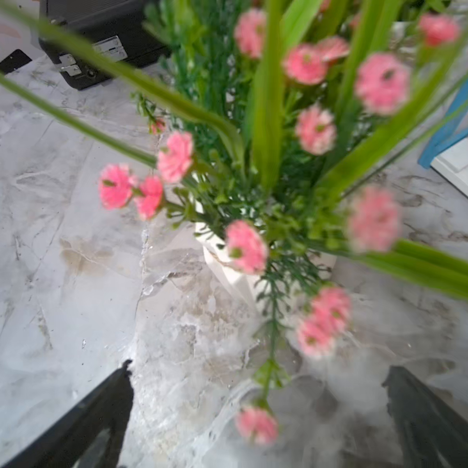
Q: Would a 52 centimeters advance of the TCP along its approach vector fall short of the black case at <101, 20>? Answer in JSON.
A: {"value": false}
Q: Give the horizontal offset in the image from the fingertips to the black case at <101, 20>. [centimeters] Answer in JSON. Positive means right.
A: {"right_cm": -18.6}
